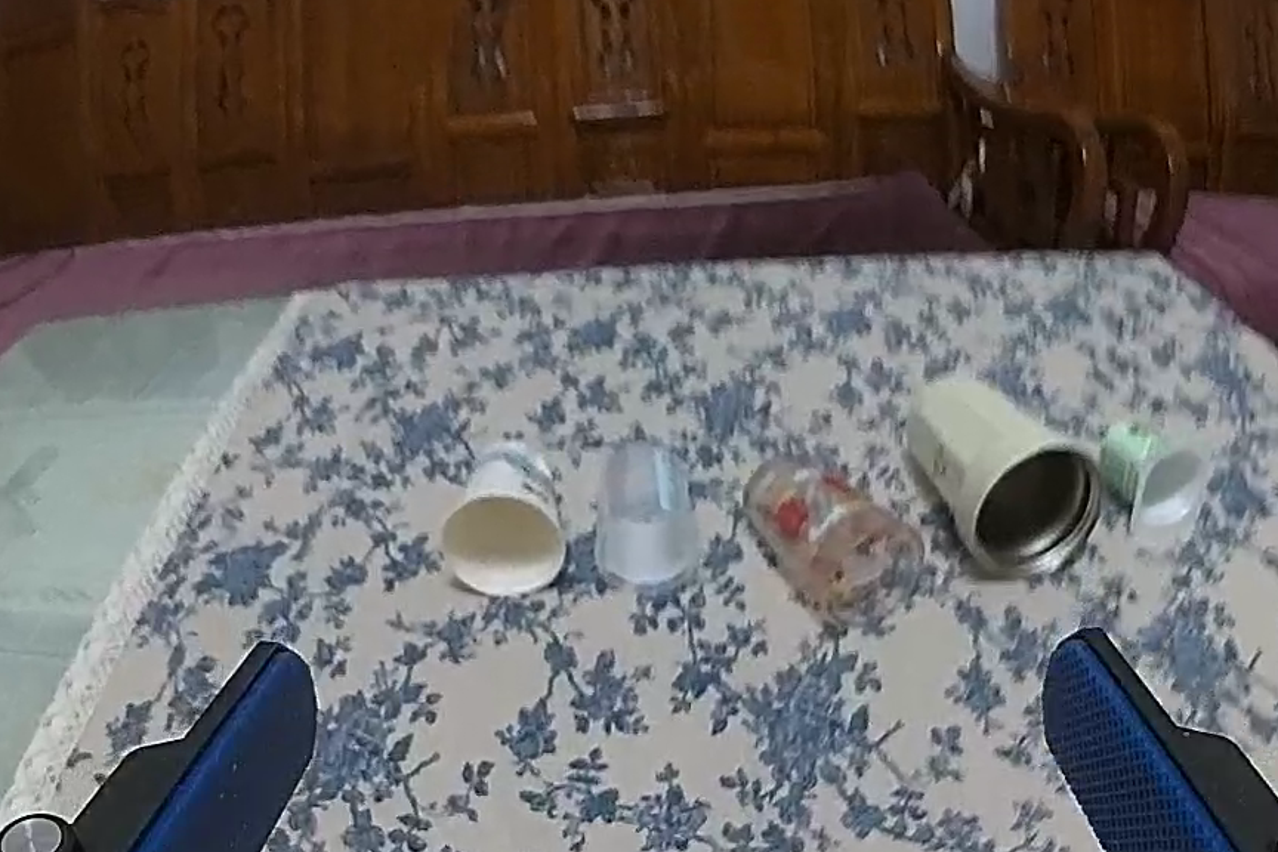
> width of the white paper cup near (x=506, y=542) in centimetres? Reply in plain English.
It's about 7.0 cm across.
